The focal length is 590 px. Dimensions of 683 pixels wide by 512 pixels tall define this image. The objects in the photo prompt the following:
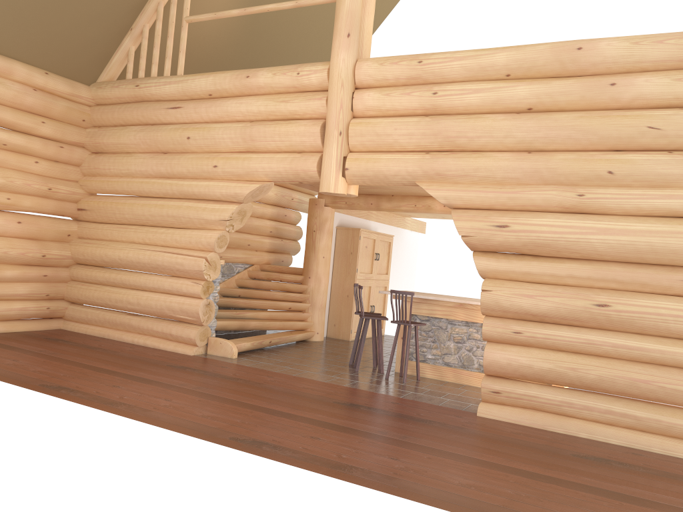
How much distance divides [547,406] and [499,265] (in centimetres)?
171

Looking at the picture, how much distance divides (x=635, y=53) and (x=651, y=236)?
2.04m

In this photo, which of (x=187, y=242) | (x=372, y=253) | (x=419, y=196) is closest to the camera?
(x=187, y=242)

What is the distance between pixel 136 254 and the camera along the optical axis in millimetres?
9750

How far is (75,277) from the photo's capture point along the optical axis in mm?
10551

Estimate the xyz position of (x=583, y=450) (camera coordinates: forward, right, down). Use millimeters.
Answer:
(5950, 2432, 1956)

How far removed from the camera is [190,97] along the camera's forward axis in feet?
31.7

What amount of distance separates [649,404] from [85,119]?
9.81 m

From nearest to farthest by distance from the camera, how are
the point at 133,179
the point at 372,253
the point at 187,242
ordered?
the point at 187,242 < the point at 133,179 < the point at 372,253

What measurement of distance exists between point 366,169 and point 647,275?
3619mm

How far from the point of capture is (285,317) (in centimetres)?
1163

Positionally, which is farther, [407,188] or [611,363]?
[407,188]

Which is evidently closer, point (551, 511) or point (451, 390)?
point (551, 511)

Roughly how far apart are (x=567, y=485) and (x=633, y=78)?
14.5 ft

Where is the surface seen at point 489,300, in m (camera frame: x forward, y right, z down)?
(7.05, 1.76, 0.53)

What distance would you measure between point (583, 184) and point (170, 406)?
515cm

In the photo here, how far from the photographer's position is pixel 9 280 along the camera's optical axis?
9.68 metres

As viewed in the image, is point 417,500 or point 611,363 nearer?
point 417,500

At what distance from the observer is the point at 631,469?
17.9ft

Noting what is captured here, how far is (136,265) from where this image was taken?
32.2 ft

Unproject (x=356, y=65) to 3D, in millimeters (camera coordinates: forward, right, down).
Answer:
(8145, 207, -2631)

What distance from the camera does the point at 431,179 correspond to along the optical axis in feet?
24.8

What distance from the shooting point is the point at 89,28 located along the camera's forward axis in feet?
32.4
